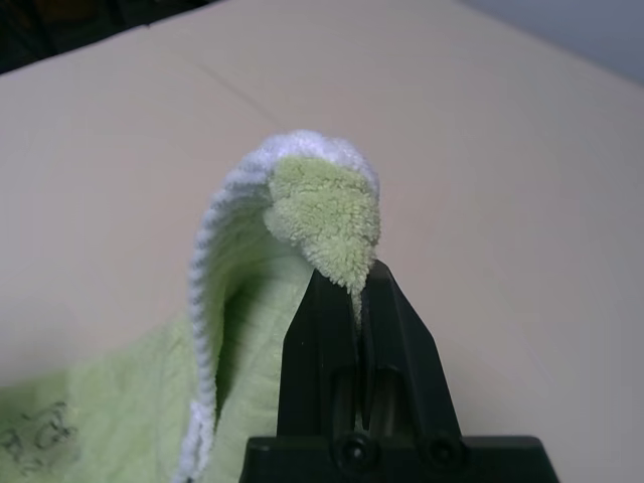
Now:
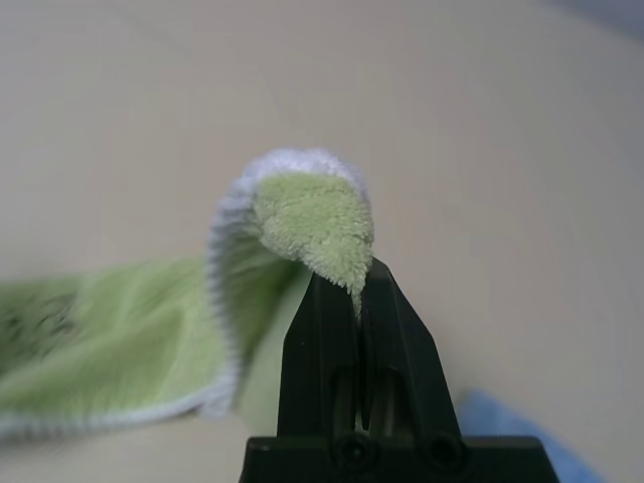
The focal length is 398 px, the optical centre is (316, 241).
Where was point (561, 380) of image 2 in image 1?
out of view
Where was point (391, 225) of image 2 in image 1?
[462, 311]
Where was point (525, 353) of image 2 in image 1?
[602, 458]
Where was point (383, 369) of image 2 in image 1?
on the gripper
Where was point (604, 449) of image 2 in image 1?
out of view
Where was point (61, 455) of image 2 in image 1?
out of view
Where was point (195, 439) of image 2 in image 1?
out of view
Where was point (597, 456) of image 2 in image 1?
out of view
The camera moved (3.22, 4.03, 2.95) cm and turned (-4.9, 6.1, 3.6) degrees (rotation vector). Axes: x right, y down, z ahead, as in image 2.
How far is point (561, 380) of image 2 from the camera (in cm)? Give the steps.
Same point in image 1: out of view, so can't triangulate
Depth ≈ 31.4 cm
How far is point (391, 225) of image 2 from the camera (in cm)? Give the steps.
Same point in image 1: (462, 311)
Lens distortion: small
With the camera's turn undone = (462, 311) rotated by (4.9, -6.1, -3.6) degrees = (417, 267)
Shift in y = 267 - 225 = 42 px
Pixels from centre = 267 - 241 = 26 px
Depth = (focal length · move down - pixels from centre · move ahead) / shift = (398 · 4.03 - 26 · 2.95) / 42 = (1603.94 - 76.7) / 42 = 1527.24 / 42 = 36.4 cm
